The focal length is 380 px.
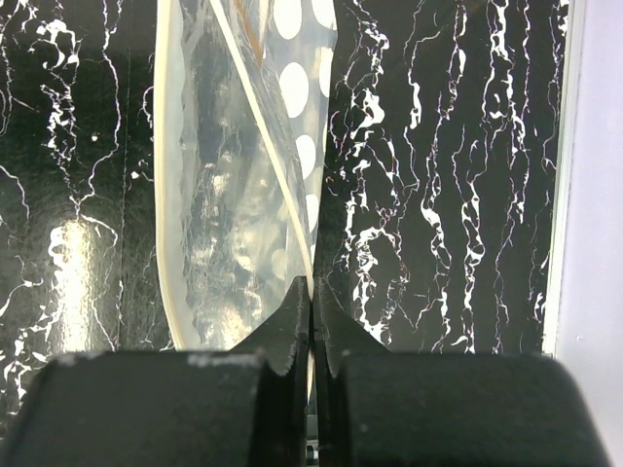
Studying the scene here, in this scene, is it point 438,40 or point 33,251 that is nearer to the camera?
point 33,251

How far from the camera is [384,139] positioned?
1.415ft

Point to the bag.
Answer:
[233, 195]

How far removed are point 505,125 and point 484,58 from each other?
0.084m

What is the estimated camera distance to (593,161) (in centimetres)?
49.7

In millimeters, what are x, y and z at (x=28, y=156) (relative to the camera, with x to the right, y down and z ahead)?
(-265, -75, 348)

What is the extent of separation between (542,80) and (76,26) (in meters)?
0.526

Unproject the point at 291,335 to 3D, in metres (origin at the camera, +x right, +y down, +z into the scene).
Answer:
(-0.006, 0.023, 0.090)

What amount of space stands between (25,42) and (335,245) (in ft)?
1.148

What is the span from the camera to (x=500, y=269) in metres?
0.479

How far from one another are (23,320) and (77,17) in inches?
11.33

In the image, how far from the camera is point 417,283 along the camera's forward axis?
17.79 inches

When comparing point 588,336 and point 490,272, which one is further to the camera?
point 588,336

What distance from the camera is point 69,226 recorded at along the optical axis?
0.360 m

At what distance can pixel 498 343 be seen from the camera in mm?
486

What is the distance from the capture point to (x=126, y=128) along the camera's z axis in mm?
366

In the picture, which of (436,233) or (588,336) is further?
(588,336)

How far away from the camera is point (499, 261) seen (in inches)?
18.82
